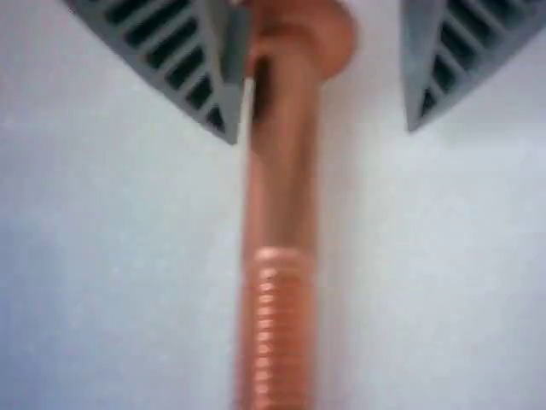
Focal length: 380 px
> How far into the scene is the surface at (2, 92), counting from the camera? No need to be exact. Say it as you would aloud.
thirteen centimetres
